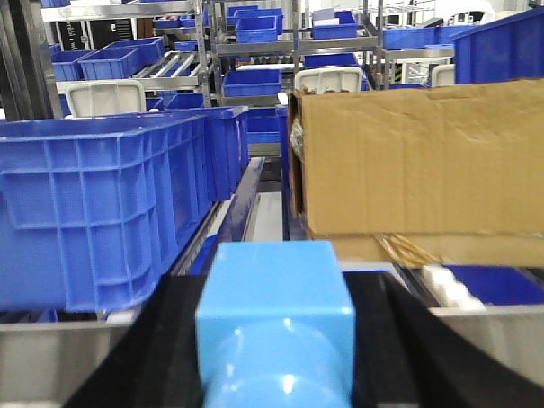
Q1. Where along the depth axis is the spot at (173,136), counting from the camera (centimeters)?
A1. 49.2

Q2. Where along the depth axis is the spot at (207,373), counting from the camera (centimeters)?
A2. 8.4

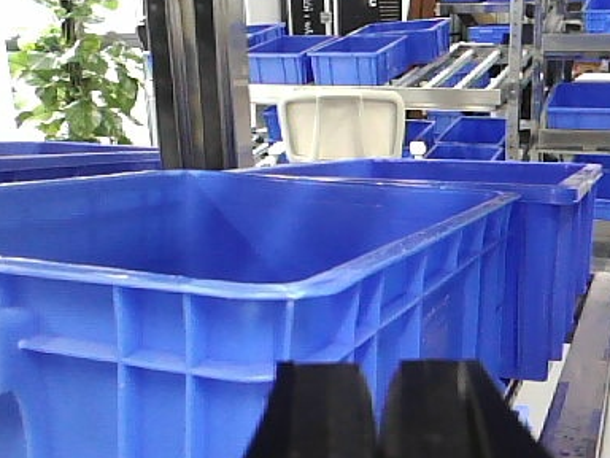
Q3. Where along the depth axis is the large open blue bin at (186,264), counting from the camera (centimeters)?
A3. 72.9

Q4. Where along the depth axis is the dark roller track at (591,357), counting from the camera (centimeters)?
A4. 66.6

